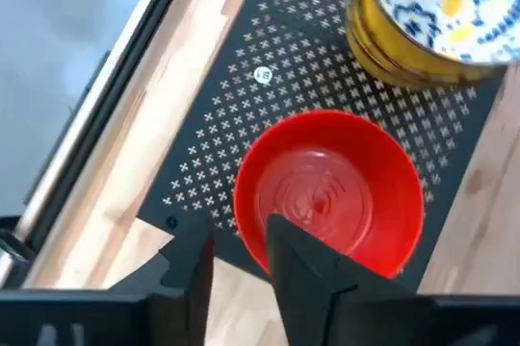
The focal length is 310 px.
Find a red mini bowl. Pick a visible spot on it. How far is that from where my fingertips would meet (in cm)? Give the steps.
Where the fingertips would meet: pixel (245, 230), depth ≈ 11.0 cm
Red mini bowl: pixel (326, 173), depth ≈ 23.7 cm
Ahead = object depth - fingertip depth = 23.7 - 11.0 = 12.7 cm
Right of the fingertips ≈ 7.4 cm
Down from the fingertips ≈ -2.1 cm
Straight-line distance = √(ahead² + right² + down²) = √(12.7² + 7.4² + (-2.1)²) = 14.8 cm
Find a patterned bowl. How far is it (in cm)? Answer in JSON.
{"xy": [466, 29], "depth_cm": 22.5}
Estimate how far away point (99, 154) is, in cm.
42.3
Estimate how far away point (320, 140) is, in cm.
23.3
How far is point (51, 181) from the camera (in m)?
0.409
